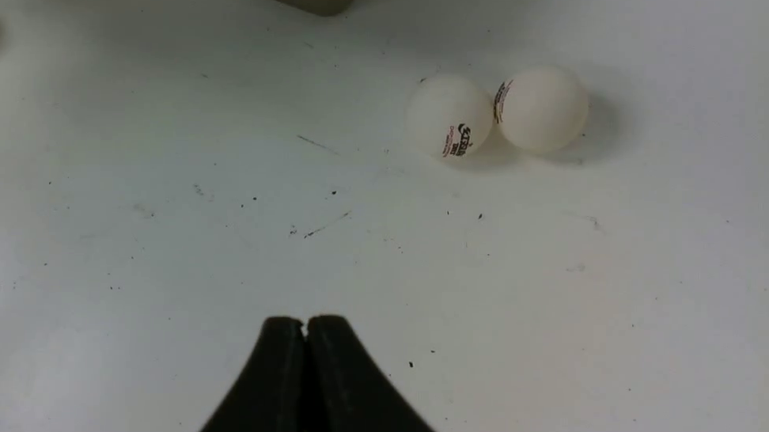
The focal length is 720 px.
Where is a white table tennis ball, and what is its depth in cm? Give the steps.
Position in the image: (539, 105)
Opposite edges: (541, 66), (541, 153)
Span in pixels = 153 - 66 = 87 px
True span ≈ 3.9 cm
Distance = focal length × true span / span in pixels = 720 × 3.9 / 87 = 32.3 cm
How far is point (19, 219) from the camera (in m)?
0.374
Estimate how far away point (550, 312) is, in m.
0.320
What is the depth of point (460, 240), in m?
0.337
